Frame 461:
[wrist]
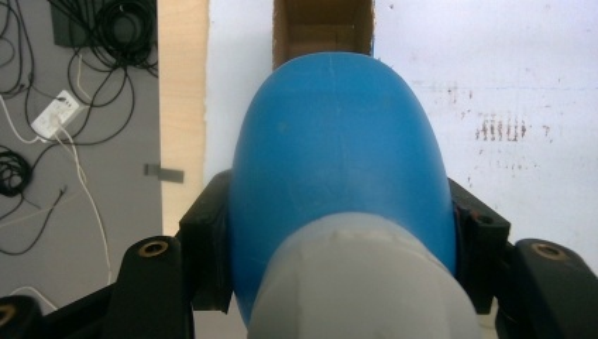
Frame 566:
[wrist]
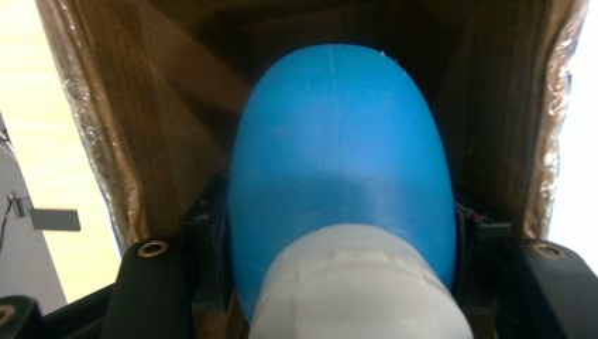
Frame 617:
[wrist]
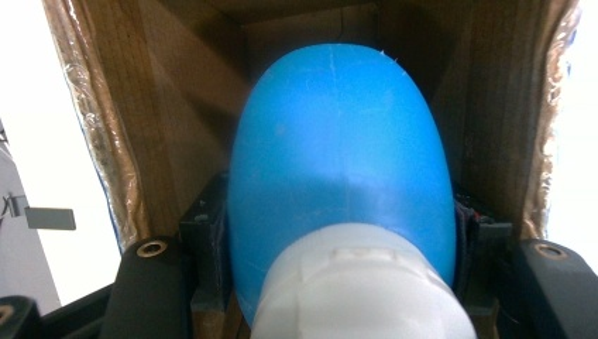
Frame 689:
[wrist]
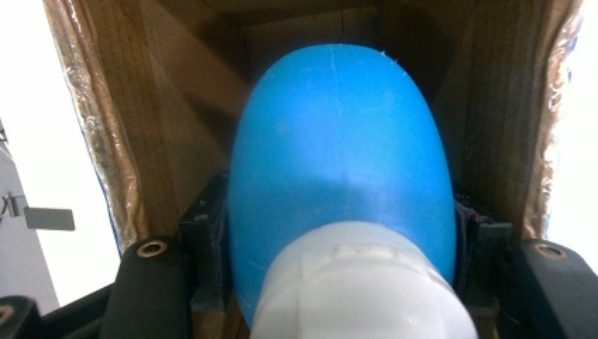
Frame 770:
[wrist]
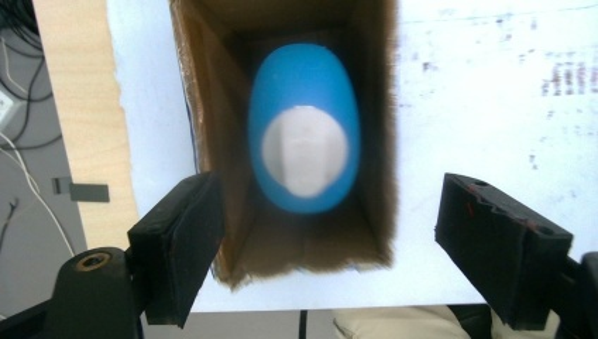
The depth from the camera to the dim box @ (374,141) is 0.5 feet.
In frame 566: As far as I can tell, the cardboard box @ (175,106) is 0.3 feet from the camera.
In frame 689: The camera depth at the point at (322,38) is 0.7 feet.
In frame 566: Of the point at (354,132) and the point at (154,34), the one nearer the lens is the point at (354,132).
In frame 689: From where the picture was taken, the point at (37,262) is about 1.0 feet away.
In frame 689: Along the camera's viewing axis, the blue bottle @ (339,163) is 0.2 feet out.
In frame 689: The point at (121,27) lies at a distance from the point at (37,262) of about 1.1 feet.
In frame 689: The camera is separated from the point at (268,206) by 0.2 feet.
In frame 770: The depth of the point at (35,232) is 3.6 feet.
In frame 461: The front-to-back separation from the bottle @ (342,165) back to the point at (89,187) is 3.9 feet.
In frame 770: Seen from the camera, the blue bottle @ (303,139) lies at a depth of 0.4 feet.
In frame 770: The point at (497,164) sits 1.0 feet from the camera.
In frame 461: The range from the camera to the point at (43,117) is 4.1 feet.
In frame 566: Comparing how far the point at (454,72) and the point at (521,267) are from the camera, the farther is the point at (454,72).
